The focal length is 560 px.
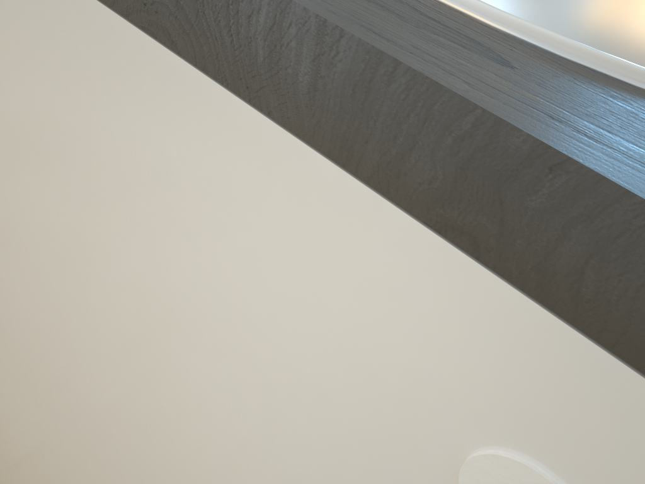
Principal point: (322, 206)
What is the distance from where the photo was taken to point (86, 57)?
0.25 meters

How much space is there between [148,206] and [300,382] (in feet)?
0.35

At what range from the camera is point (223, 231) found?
0.23 metres

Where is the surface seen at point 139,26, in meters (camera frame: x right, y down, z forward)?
(-0.07, -0.07, 0.22)

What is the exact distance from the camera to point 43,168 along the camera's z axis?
32cm

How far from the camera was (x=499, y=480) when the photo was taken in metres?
0.18

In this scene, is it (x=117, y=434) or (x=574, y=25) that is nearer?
(x=117, y=434)

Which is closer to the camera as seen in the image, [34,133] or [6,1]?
[6,1]

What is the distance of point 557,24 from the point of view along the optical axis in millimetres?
526

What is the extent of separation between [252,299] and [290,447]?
0.08 meters

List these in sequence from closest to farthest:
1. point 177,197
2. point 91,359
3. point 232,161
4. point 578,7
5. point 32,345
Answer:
point 232,161 < point 177,197 < point 91,359 < point 32,345 < point 578,7

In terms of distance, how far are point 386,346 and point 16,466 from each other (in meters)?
0.64

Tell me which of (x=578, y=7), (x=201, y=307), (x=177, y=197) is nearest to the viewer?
(x=177, y=197)

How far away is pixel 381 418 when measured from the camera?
0.21m

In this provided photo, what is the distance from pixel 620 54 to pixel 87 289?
482 mm

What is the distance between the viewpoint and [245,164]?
21 centimetres

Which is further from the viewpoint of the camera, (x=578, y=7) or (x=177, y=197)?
(x=578, y=7)

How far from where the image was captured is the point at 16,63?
0.29m

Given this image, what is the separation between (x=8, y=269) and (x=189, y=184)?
0.26 metres

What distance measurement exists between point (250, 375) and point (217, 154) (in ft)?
0.35

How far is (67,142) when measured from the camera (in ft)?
0.94

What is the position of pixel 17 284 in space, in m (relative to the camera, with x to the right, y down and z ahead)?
(-0.23, 0.06, 0.41)

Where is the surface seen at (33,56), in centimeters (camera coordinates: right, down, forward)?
(-14, -7, 28)
